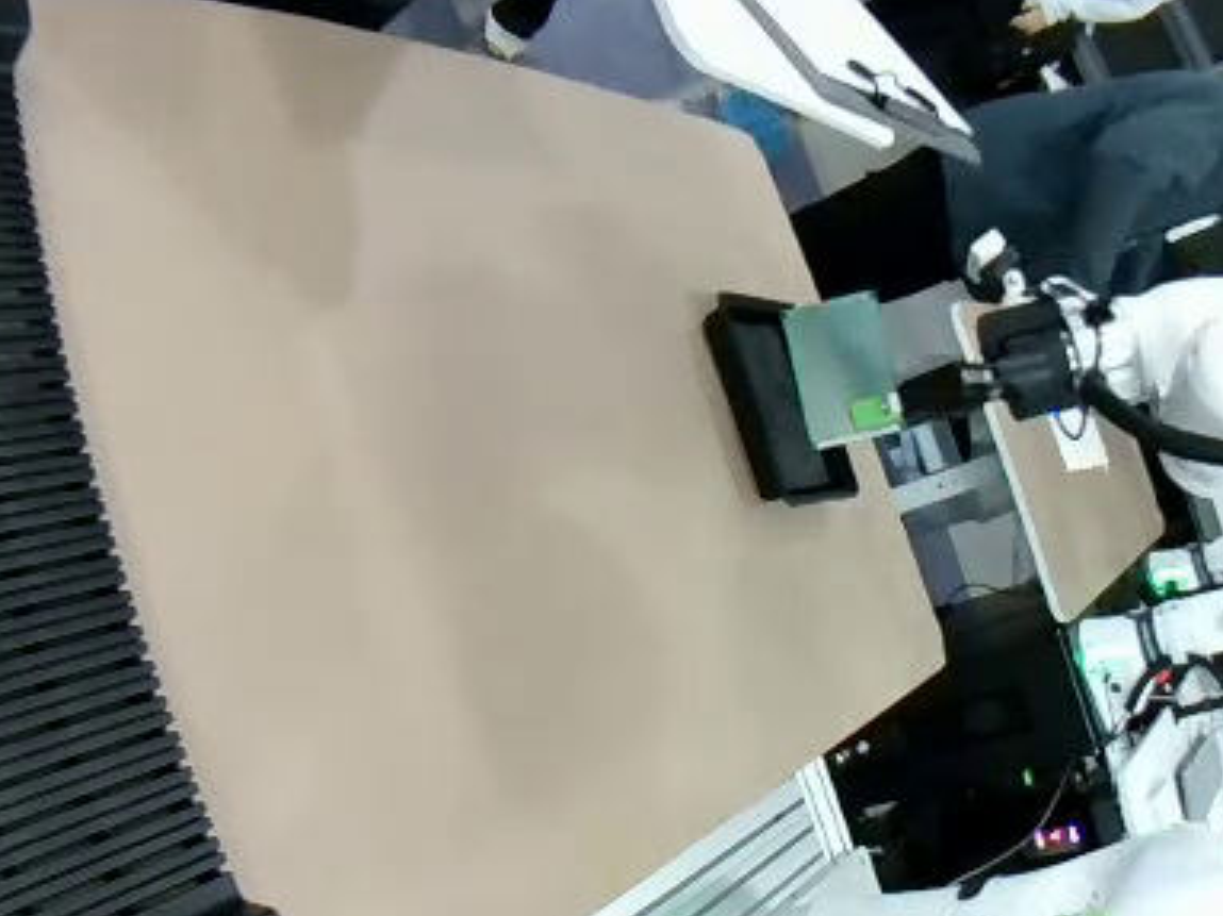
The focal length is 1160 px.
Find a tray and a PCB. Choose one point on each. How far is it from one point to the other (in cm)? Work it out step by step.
Tray: at (758, 416), depth: about 94.0 cm
PCB: at (841, 365), depth: about 96.0 cm
Difference in the image plane: about 8.6 cm
Depth difference = 96.0 - 94.0 = 2.0 cm
Straight-line distance = sqrt(difference in the image plane^2 + depth difference^2) = sqrt(8.6^2 + 2.0^2) = 8.8 cm
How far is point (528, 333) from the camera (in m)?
0.754
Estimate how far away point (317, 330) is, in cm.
60.0
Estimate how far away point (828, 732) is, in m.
0.932
